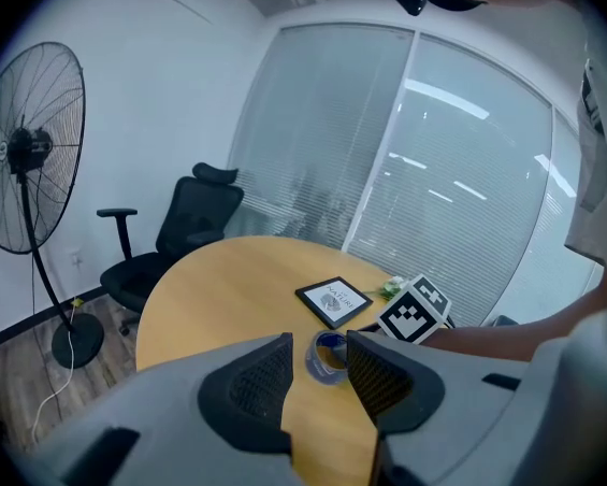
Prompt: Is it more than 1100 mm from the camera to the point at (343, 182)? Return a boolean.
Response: False

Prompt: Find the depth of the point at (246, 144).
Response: The camera is 109.0 cm from the point at (246, 144).

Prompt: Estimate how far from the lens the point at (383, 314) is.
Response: Its depth is about 18.7 cm.

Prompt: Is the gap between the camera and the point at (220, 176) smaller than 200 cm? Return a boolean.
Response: True

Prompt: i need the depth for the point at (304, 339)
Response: Maybe 30.3 cm.

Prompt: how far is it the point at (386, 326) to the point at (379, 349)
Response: About 13.3 cm apart.

